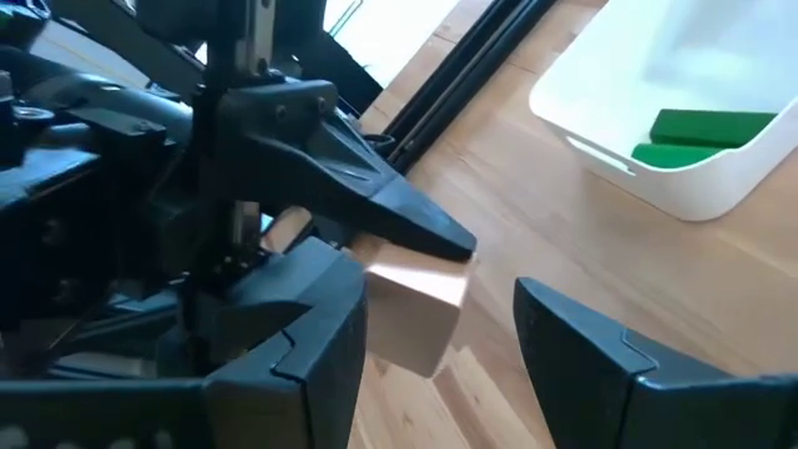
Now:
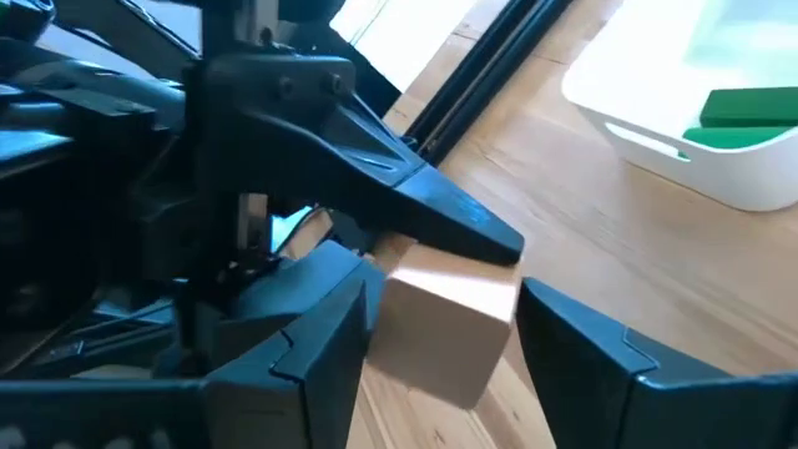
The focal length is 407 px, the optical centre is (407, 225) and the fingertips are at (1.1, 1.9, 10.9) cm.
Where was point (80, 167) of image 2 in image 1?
[104, 178]
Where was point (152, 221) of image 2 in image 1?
[165, 225]
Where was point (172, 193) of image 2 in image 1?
[180, 199]
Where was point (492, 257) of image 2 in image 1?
[448, 254]
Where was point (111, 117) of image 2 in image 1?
[131, 136]
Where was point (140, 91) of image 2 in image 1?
[148, 108]
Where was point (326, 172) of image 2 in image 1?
[311, 185]
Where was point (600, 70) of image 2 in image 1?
[564, 86]
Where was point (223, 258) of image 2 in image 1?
[220, 253]
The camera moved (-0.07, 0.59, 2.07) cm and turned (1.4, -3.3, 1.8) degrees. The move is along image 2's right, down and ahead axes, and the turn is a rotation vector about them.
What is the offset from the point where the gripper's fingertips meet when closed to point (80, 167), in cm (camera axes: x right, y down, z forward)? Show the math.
Same point in image 1: (104, 178)
Lens distortion: small
Without the rotation = (104, 178) rotated by (-1.4, 3.3, -1.8) degrees = (138, 198)
Parallax in x = 138 - 80 = 58 px
Pixels from centre = 138 - 407 = -269 px
Depth = (focal length * move right - pixels from centre * move ahead) / parallax = (407 * (-0.07) - (-269) * 2.07) / 58 = (-28.49 - (-556.83)) / 58 = 528.34 / 58 = 9.1 cm
Right of the camera = (x - centre x) * depth / focal length = (80 - 407) * 9.1 / 407 = -7.3 cm
Down from the camera = (y - centre y) * depth / focal length = (167 - 225) * 9.1 / 407 = -1.3 cm
From the fingertips = (right, down, depth) - fingertips = (-7.3, -1.3, 9.1) - (1.1, 1.9, 10.9) = (-8.4, -3.2, -1.8) cm
Between the fingers? no
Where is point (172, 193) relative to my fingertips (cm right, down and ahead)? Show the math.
Same point in image 1: (180, 199)
Lens distortion: small
Without the rotation = (180, 199) rotated by (-1.4, 3.3, -1.8) degrees = (209, 216)
Parallax in x = 209 - 172 = 37 px
Pixels from centre = 209 - 407 = -198 px
Depth = (focal length * move right - pixels from centre * move ahead) / parallax = (407 * (-0.07) - (-198) * 2.07) / 37 = (-28.49 - (-409.86)) / 37 = 381.37 / 37 = 10.3 cm
Right of the camera = (x - centre x) * depth / focal length = (172 - 407) * 10.3 / 407 = -5.9 cm
Down from the camera = (y - centre y) * depth / focal length = (193 - 225) * 10.3 / 407 = -0.8 cm
From the fingertips = (right, down, depth) - fingertips = (-5.9, -0.8, 10.3) - (1.1, 1.9, 10.9) = (-7.0, -2.7, -0.6) cm
Between the fingers? no
